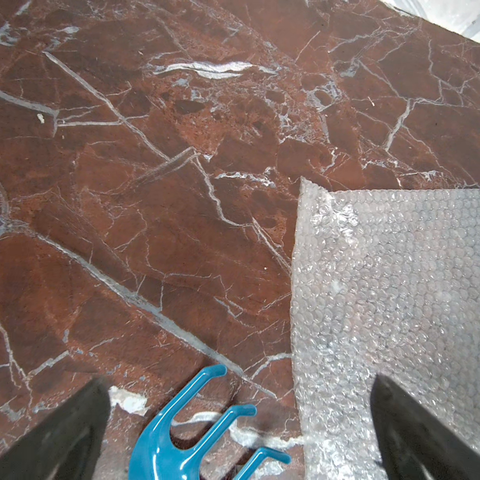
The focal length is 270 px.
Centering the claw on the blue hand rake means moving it 4.9 centimetres to the left and 10.7 centimetres down.
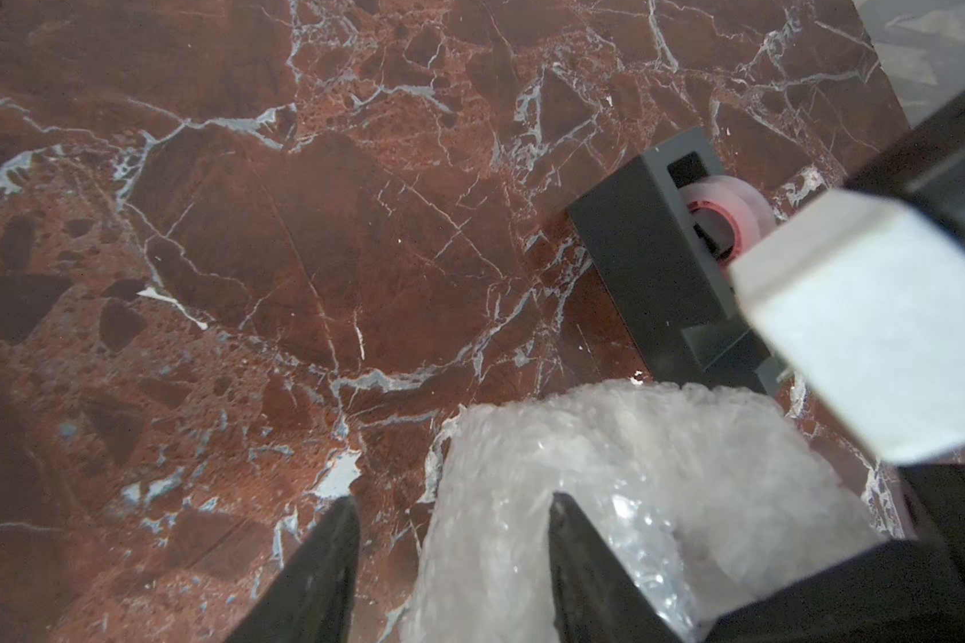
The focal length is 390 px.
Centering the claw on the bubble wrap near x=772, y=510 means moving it 8.0 centimetres to the right and 0.1 centimetres up.
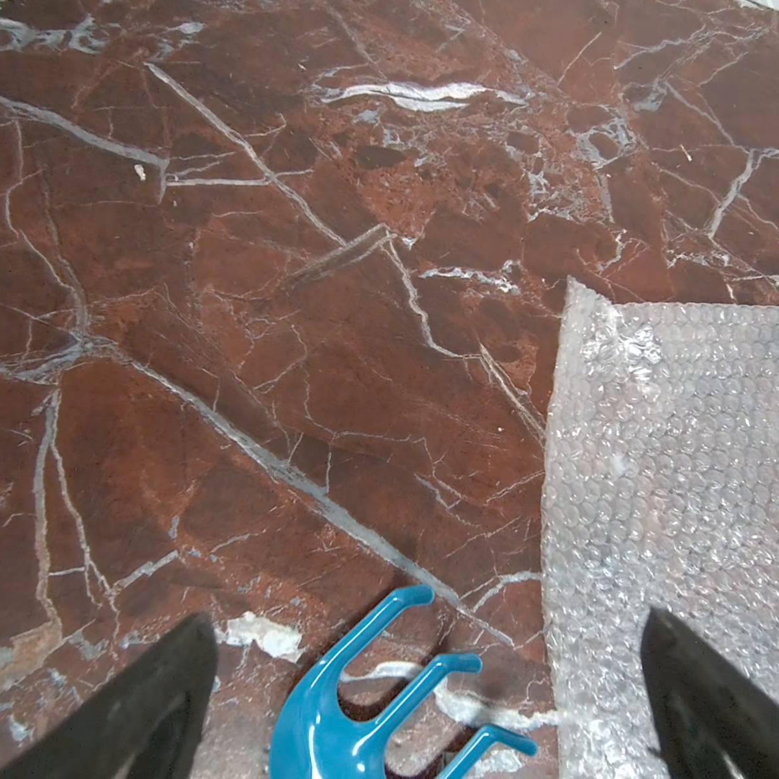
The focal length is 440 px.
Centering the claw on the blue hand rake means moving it 3.8 centimetres to the left and 10.4 centimetres down.
